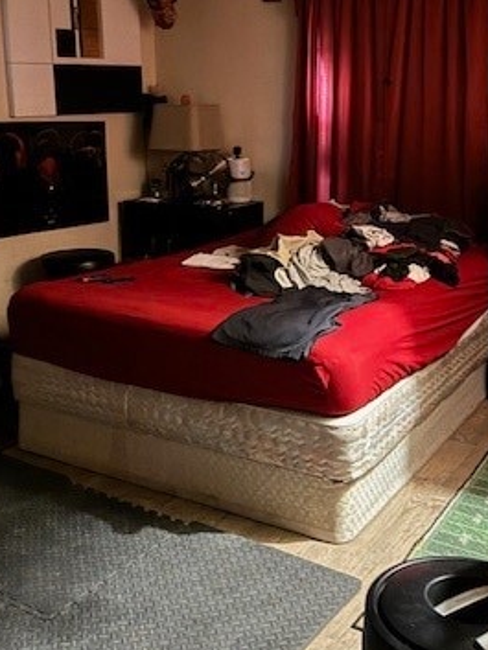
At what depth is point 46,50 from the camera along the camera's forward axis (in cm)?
438

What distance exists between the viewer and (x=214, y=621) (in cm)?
236

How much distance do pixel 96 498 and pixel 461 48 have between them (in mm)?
2926

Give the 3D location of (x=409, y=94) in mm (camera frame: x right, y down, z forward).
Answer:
(931, -1290, 4265)

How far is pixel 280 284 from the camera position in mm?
3224

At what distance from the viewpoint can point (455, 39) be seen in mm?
4064

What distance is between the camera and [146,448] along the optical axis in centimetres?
305

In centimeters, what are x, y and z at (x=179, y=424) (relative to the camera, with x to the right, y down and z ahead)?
(-23, 35, 291)

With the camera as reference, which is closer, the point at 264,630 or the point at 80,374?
the point at 264,630

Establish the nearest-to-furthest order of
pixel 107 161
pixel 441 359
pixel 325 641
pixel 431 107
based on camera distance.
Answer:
1. pixel 325 641
2. pixel 441 359
3. pixel 431 107
4. pixel 107 161

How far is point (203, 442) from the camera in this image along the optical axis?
288 centimetres

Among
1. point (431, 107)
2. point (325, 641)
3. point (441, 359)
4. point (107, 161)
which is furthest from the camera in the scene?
point (107, 161)

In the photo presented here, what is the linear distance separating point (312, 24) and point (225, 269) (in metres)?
1.78

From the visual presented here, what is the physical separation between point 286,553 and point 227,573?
0.22 metres

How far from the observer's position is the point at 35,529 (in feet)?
9.36

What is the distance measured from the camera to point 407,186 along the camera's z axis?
4.41m

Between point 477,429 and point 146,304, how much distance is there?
5.34ft

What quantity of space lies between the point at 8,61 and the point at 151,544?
9.19 feet

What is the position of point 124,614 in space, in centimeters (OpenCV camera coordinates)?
(-35, 83, 241)

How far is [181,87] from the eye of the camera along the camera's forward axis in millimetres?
5200

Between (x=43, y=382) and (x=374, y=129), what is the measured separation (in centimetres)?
239

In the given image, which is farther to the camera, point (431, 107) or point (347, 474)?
point (431, 107)

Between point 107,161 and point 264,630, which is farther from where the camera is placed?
point 107,161
